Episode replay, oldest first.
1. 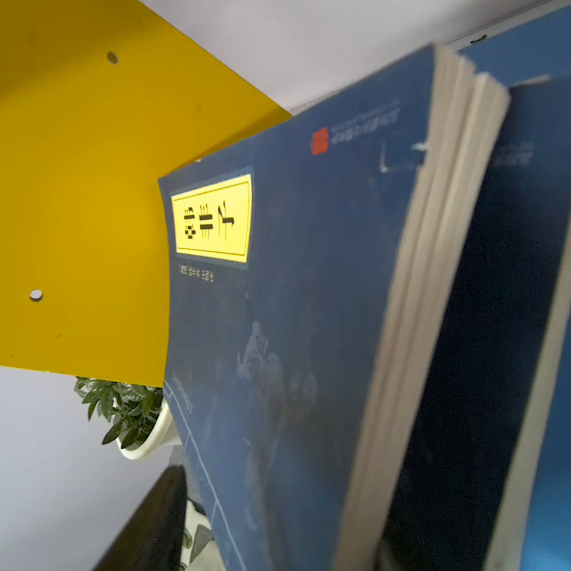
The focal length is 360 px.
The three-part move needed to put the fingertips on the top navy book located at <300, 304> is 1.1 centimetres to the right, 4.0 centimetres up and 2.0 centimetres forward.
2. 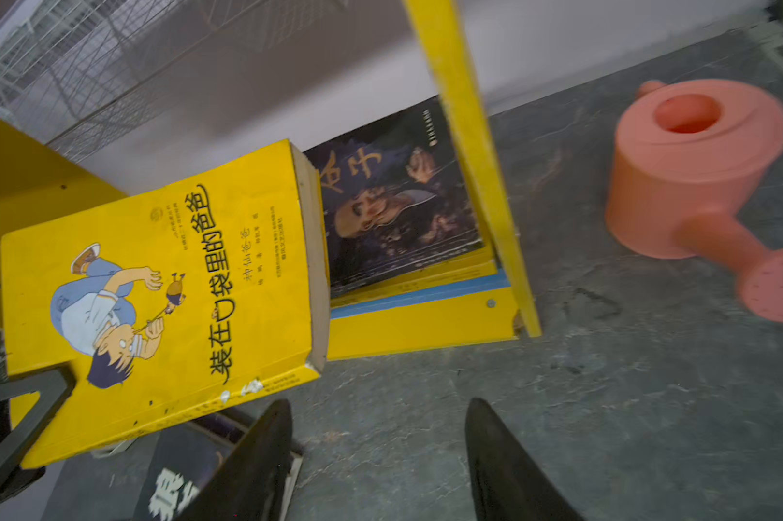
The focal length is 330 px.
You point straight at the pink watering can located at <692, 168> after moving 22.6 centimetres to the right and 2.1 centimetres up.
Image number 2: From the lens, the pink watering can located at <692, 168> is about 23.1 centimetres away.
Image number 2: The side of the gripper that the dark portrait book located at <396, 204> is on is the right.
